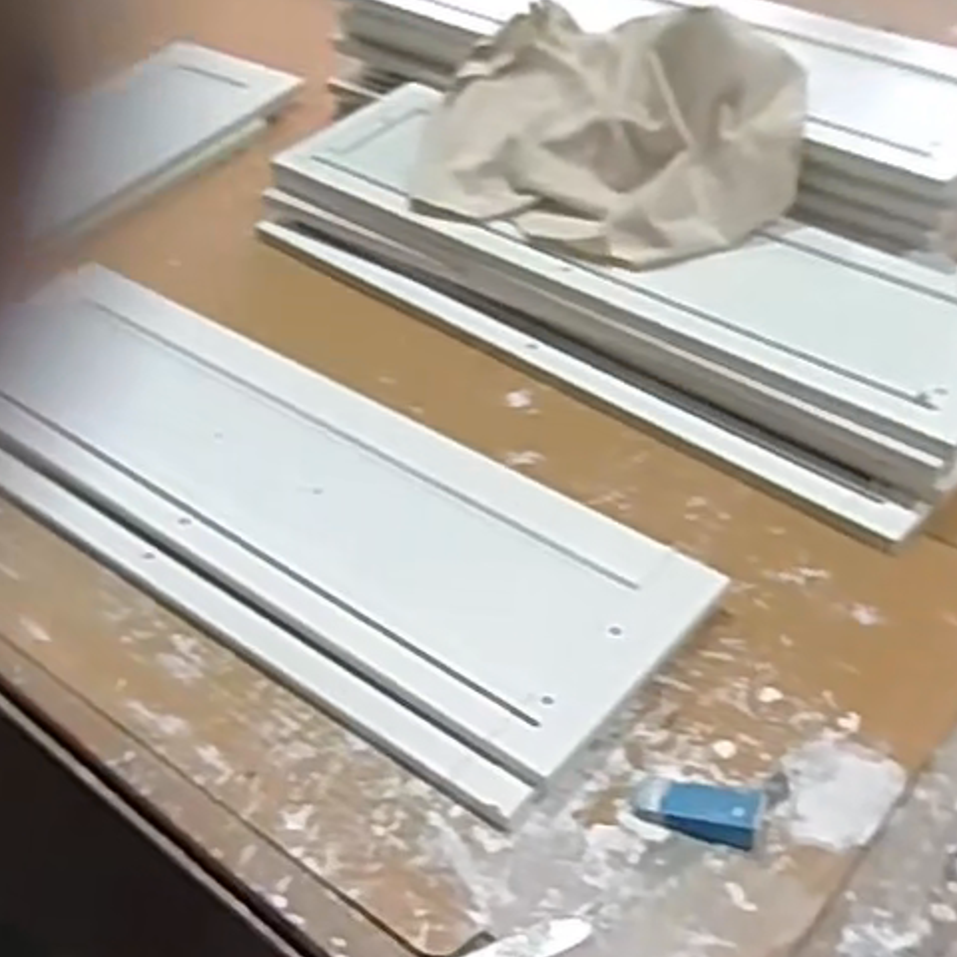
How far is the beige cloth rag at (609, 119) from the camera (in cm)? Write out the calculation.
Endpoints: (423, 131), (804, 129)
True size ≈ 28.2 cm
Size in pixels = √((804 − 423)² + (131 − 129)²) = 381 px
Focal length ≈ 1250 px
Depth = focal length × true size / size in pixels = 1250 × 28.2 / 381 = 92.5 cm
